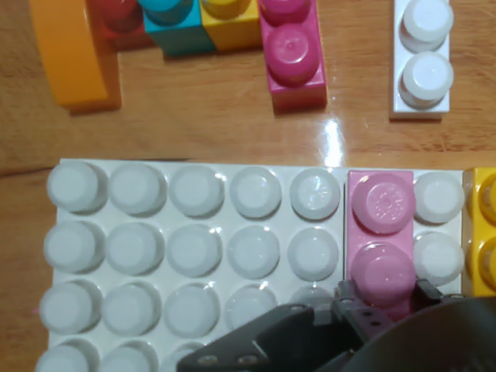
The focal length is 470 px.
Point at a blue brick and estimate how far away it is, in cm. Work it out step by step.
Location: (172, 16)
Edges: (146, 29), (200, 23)
Size in the image = √((200 - 146)² + (29 - 23)²) = 54 px
True size ≈ 3.0 cm
Depth = focal length · true size / size in the image = 470 · 3.0 / 54 = 26.1 cm
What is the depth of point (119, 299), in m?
0.243
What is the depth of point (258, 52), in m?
0.287
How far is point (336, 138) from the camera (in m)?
0.282
